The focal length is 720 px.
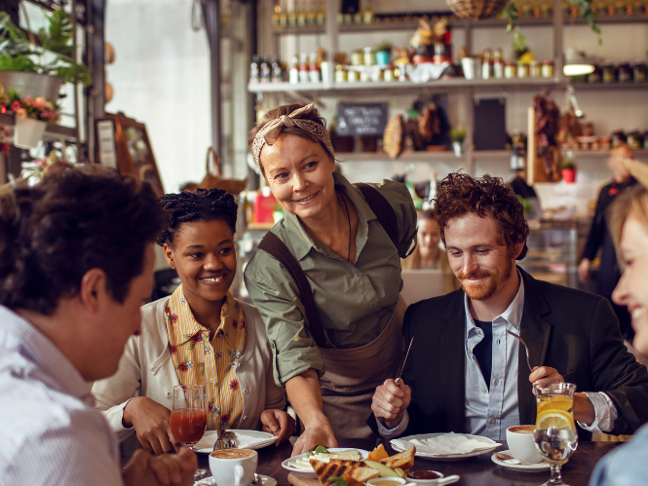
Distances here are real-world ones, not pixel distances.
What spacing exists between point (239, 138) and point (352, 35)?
1738 mm

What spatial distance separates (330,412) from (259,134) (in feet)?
3.03

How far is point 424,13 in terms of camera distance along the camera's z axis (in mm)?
7607

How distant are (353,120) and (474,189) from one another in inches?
198

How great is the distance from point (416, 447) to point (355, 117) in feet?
18.2

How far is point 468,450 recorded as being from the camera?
66.7 inches

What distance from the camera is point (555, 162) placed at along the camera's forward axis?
18.9ft

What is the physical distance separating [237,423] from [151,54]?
18.3 ft

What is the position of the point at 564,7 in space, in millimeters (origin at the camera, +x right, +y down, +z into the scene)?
(2400, -2350, 7155)

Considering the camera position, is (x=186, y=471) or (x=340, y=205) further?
(x=340, y=205)

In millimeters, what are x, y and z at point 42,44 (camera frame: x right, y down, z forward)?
(-1427, -1008, 3680)

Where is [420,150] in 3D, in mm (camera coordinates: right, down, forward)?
(964, -924, 7175)

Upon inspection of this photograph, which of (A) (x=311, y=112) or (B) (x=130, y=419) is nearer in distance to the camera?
(B) (x=130, y=419)

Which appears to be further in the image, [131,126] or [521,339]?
[131,126]

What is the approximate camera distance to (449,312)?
222 cm

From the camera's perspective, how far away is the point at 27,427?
83 cm

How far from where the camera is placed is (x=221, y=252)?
2.07 meters

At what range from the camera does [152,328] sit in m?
2.05

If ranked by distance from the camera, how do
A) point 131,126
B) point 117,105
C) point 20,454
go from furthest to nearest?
point 117,105 > point 131,126 > point 20,454

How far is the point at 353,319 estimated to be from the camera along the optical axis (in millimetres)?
2215

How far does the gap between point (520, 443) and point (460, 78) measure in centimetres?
482

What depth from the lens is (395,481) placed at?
4.56 ft

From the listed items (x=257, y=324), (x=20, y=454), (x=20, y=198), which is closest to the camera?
(x=20, y=454)
